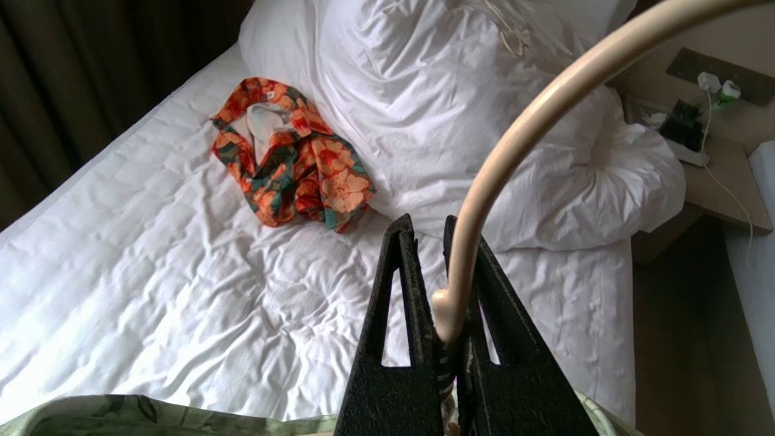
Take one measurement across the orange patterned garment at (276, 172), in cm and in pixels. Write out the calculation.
True size ≈ 22.5 cm
Endpoints: (247, 200), (327, 126)
Size in pixels = √((327 - 247)² + (200 - 126)²) = 109 px
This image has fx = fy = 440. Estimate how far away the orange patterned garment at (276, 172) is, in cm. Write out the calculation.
Distance from the camera = focal length × true size / size in pixels = 440 × 22.5 / 109 = 90.8 cm
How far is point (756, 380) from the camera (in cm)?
125.8
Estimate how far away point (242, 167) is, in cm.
92.0
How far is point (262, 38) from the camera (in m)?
1.057
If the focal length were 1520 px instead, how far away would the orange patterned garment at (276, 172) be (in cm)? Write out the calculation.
Distance from the camera = focal length × true size / size in pixels = 1520 × 22.5 / 109 = 313.8 cm
